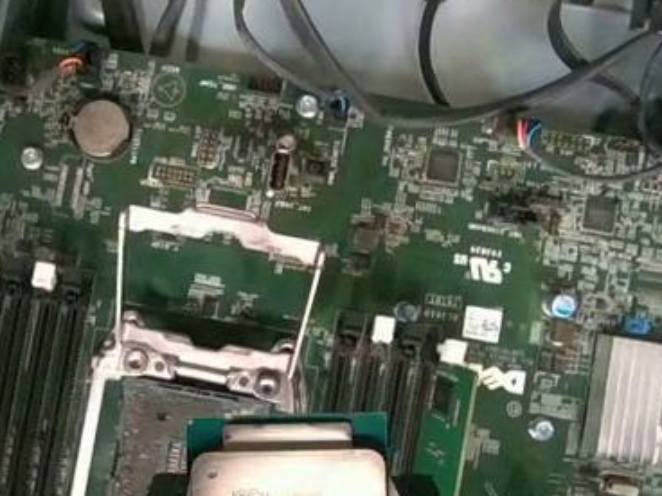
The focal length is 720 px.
spatial distance the cpu cover located at (x=220, y=234) to pixel (x=382, y=225) ... 5.8 cm.
depth separation pixel (x=236, y=442) to the cpu cover located at (x=220, y=234) ... 9.2 cm.
pixel (x=315, y=279) camera distance ... 25.3 cm.
pixel (x=236, y=442)–pixel (x=310, y=211) distance ... 11.2 cm.
pixel (x=639, y=270) distance from lens ... 26.7 cm.
est. distance pixel (x=20, y=229) to pixel (x=639, y=270) ... 22.1 cm.
